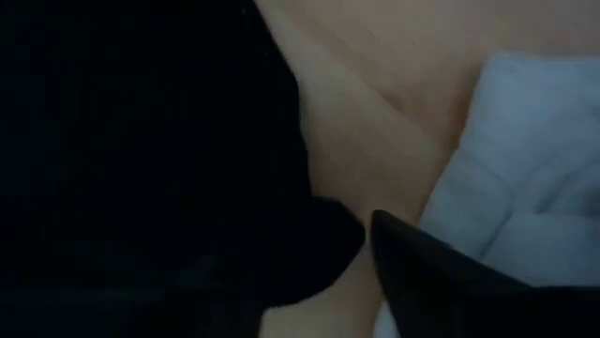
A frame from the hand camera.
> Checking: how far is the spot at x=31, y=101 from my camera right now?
About 13 cm
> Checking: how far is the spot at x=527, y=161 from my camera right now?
About 9 cm
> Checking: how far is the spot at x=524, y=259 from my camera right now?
About 9 cm
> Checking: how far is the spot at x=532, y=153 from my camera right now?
About 9 cm
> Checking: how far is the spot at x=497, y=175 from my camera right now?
About 9 cm
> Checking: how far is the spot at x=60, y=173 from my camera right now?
About 13 cm
